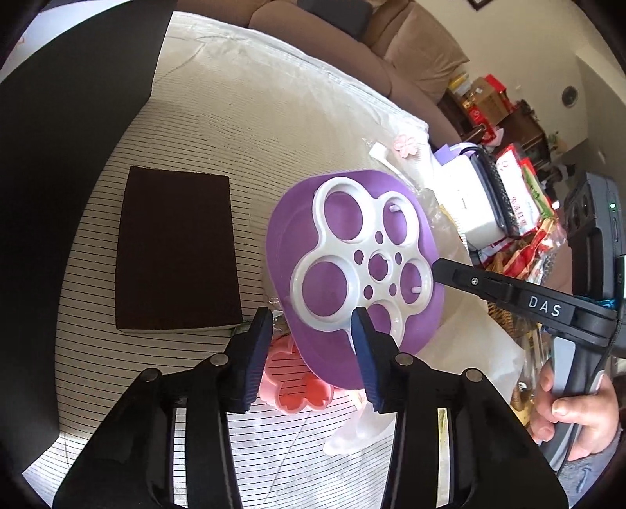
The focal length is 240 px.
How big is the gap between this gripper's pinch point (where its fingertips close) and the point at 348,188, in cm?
7.4

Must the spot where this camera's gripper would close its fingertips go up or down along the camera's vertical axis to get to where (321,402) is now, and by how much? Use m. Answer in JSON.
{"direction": "down", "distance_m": 0.055}

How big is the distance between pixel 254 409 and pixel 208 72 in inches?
13.29

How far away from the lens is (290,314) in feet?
0.375

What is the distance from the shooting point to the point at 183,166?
6.30 inches

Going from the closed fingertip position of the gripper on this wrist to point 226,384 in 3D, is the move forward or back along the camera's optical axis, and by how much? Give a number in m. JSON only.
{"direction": "back", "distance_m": 0.064}

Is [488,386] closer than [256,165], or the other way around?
[488,386]

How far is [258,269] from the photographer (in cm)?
16.6

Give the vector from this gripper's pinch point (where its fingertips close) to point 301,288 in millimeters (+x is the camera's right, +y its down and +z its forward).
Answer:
(-4, -17, -13)

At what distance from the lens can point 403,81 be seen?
2.992 ft

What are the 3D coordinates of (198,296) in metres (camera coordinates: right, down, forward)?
(-0.059, 0.023, 0.115)

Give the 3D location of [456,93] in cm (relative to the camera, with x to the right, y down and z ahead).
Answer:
(118.3, -129.8, 138.3)

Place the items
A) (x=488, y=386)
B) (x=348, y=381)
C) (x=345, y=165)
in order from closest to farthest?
(x=488, y=386), (x=348, y=381), (x=345, y=165)

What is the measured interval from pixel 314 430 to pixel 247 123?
0.907 feet

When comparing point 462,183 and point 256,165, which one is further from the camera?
point 462,183

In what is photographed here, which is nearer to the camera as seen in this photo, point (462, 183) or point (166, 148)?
point (166, 148)

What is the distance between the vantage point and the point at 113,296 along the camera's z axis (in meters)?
0.104

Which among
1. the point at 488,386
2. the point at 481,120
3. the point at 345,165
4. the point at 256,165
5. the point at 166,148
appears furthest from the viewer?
the point at 481,120

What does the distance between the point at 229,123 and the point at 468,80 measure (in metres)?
2.187

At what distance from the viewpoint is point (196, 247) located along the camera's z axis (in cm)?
12.4

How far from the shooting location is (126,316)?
0.292ft

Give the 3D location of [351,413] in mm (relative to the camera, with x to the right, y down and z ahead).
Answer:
(32, 128, 159)

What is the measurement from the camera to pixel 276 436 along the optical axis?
0.408 feet

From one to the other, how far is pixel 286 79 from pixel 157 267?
12.66 inches

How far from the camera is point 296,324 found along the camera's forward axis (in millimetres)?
114

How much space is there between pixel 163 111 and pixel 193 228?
138mm
